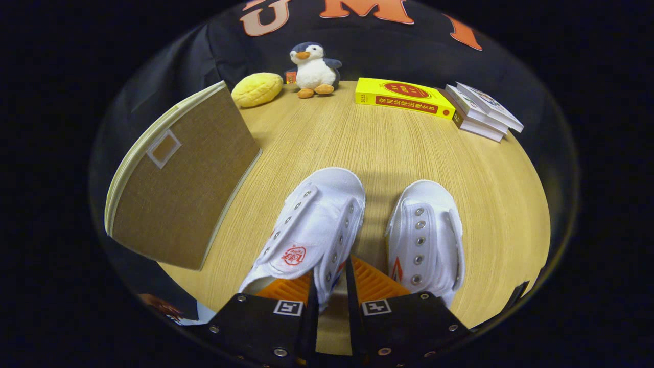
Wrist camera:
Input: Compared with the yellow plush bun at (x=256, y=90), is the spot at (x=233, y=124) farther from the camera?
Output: no
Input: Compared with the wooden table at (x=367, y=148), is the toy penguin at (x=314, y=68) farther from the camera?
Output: yes
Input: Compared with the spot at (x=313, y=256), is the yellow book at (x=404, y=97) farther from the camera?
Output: yes
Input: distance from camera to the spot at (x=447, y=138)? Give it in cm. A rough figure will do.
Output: 28 cm or so.
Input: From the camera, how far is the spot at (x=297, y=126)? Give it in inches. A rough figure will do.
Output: Close to 13 in.
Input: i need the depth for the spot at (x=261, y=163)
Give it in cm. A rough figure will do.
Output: It's about 28 cm away.
